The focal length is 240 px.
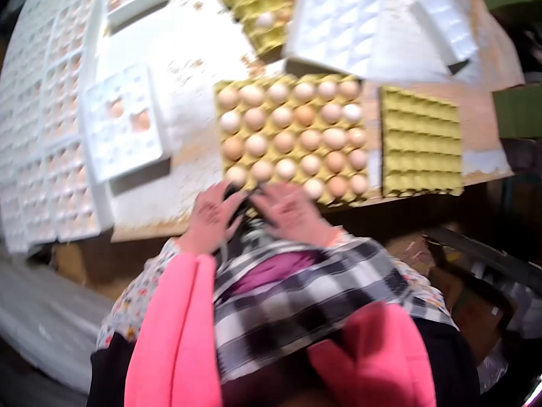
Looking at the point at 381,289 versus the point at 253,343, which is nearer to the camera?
the point at 253,343

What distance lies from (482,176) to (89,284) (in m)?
2.369

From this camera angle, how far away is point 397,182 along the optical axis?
0.526 m

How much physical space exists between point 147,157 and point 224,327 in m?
0.400

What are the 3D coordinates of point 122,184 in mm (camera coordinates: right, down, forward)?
(-370, -44, 499)

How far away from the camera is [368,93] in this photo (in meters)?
0.508

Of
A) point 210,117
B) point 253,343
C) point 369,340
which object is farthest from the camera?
point 210,117

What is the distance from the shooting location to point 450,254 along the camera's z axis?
148.7cm

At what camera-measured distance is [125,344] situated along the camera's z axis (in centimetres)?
19.2

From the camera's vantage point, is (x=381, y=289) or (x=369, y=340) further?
(x=381, y=289)

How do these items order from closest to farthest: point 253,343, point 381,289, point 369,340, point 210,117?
point 369,340
point 253,343
point 381,289
point 210,117

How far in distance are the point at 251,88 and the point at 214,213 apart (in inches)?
9.72

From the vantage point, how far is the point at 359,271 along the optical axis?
20.7 cm

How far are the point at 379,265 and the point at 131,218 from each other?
0.562m

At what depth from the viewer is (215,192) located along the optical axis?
0.389 m

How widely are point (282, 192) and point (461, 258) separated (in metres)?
1.960

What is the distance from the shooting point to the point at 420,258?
1.455 meters

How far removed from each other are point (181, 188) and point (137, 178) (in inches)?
4.70

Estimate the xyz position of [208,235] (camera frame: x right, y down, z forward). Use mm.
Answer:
(-98, 49, 354)

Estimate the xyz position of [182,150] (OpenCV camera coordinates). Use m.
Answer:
(-0.205, -0.121, 0.504)

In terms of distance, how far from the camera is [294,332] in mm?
167

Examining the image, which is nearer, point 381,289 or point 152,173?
point 381,289

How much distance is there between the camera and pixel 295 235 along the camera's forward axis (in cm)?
36.8
